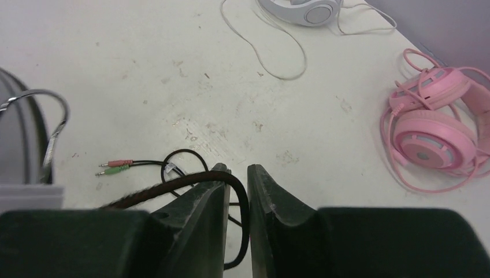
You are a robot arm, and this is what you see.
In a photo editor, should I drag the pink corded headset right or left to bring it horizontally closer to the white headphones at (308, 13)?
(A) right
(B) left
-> B
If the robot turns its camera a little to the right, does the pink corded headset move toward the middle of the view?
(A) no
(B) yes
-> B
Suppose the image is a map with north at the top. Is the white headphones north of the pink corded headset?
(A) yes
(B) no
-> A
